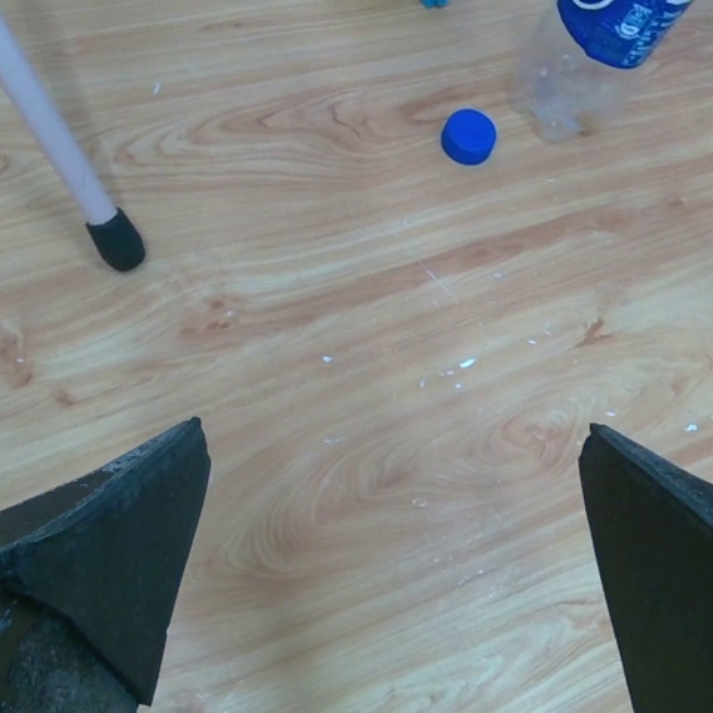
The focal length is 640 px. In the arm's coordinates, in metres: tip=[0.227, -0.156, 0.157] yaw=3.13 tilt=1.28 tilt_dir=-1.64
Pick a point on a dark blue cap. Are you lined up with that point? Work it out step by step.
Dark blue cap: pixel (470, 134)
Where the gripper would land if it went straight down: (333, 525)
Gap right in the image ~ 0.064 m
Gap up in the image ~ 0.210 m
Image right, in the arm's axes = (cos(yaw), sin(yaw)) = (cos(3.13), sin(3.13)) = (-1.000, 0.012)
Image up, in the arm's axes = (-sin(yaw), cos(yaw)) = (-0.012, -1.000)
Move = gap right * image right + gap up * image up = 0.064 * (-1.000, 0.012) + 0.210 * (-0.012, -1.000) = (-0.067, -0.209) m
Target = tip + move = (0.227, -0.156) + (-0.067, -0.209) = (0.160, -0.365) m
Length of the move = sqrt((-0.067)**2 + (-0.209)**2) = 0.219 m
Lined up (within 0.02 m)? 0.219 >= 0.02, so no
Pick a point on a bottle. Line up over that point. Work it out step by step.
Bottle: pixel (596, 36)
Where the gripper would land if it went straight down: (333, 525)
Gap right in the image ~ 0.109 m
Gap up in the image ~ 0.223 m
Image right, in the arm's axes = (cos(yaw), sin(yaw)) = (cos(3.13), sin(3.13)) = (-1.000, 0.012)
Image up, in the arm's axes = (-sin(yaw), cos(yaw)) = (-0.012, -1.000)
Move = gap right * image right + gap up * image up = 0.109 * (-1.000, 0.012) + 0.223 * (-0.012, -1.000) = (-0.112, -0.222) m
Target = tip + move = (0.227, -0.156) + (-0.112, -0.222) = (0.115, -0.378) m
Length of the move = sqrt((-0.112)**2 + (-0.222)**2) = 0.249 m
Lined up to begin with (within 0.02 m)? 0.249 >= 0.02, so no
